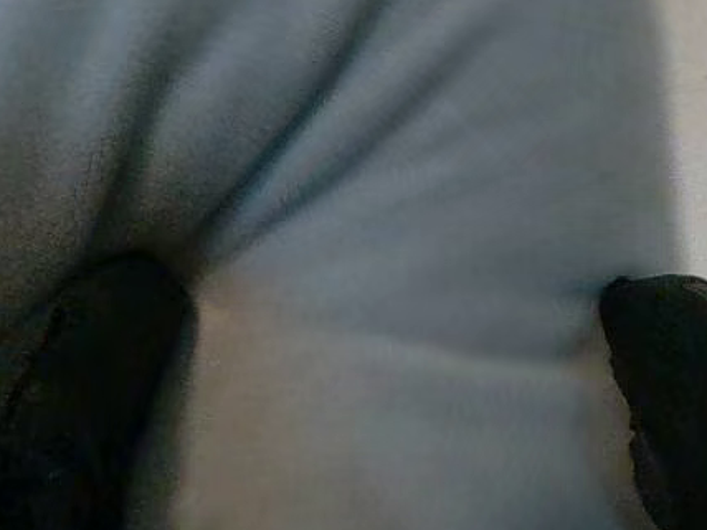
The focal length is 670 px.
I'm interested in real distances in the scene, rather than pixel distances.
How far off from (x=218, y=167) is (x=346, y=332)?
0.029m

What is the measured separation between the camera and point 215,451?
0.090 meters

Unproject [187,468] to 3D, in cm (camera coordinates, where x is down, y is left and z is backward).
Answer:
(2.6, 2.2, -8.8)

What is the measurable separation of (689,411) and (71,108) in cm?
7.9

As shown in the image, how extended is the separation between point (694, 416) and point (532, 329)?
0.025 m

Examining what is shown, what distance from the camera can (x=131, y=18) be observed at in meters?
0.078

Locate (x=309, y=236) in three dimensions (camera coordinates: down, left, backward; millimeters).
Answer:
(-4, 6, -95)

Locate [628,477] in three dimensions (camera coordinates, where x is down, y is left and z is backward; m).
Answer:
(0.028, -0.036, -0.090)

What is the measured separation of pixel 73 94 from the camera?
0.255 feet

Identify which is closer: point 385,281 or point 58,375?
point 58,375

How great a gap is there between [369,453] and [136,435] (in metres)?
0.030

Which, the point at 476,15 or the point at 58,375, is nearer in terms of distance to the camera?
the point at 58,375

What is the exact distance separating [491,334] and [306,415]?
1.11 inches

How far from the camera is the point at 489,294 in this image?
9.6 cm

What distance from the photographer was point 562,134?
3.81 inches

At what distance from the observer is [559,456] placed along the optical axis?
91 mm

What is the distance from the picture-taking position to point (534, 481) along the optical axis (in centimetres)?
8.9

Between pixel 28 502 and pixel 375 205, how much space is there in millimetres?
56

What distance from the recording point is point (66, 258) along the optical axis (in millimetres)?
82

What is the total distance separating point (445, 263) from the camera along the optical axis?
95 mm
